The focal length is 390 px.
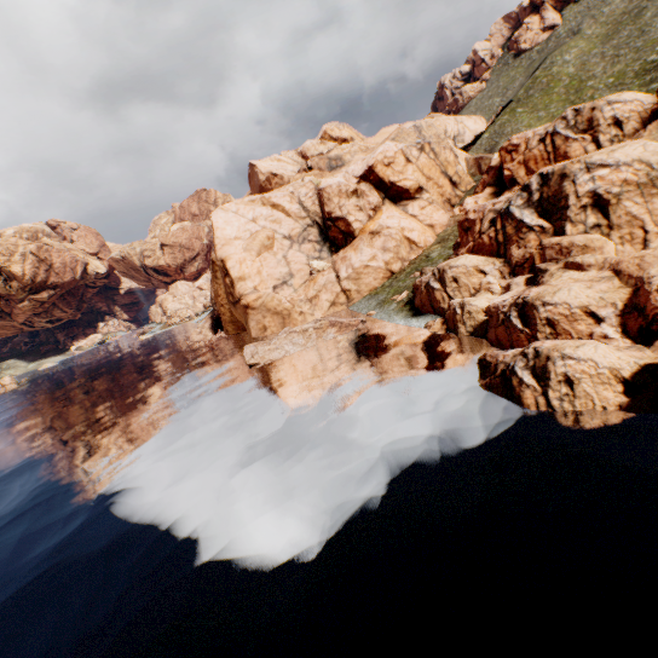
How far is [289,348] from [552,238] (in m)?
24.5

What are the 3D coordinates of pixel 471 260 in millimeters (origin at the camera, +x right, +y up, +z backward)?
(11646, 5632, -31439)

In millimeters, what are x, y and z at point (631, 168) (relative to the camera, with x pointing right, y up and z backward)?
(19079, 10114, -23882)

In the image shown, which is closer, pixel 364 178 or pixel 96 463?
pixel 96 463

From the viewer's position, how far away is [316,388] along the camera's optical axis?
2746 centimetres

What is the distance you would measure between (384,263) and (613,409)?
1516 inches

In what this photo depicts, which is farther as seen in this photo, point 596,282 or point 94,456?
point 94,456

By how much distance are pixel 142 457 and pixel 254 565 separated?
15.7m

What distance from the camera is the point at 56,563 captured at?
17506 millimetres

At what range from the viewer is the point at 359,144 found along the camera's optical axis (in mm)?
74699

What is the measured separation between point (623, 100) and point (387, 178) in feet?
97.1

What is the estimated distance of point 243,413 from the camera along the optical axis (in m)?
27.6

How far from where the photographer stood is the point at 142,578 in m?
14.8

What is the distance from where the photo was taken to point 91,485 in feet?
79.5

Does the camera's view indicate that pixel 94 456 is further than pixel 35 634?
Yes

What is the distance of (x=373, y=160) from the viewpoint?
58545mm

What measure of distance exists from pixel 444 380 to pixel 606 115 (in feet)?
143

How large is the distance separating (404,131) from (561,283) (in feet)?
166

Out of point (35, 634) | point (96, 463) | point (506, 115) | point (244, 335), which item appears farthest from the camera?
point (506, 115)

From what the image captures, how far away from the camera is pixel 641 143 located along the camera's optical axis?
25.4m

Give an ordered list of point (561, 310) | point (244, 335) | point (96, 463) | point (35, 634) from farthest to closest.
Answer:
1. point (244, 335)
2. point (96, 463)
3. point (561, 310)
4. point (35, 634)

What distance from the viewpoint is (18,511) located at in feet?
78.9

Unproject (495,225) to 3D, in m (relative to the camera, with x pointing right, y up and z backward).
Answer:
(13.49, 8.42, -31.01)
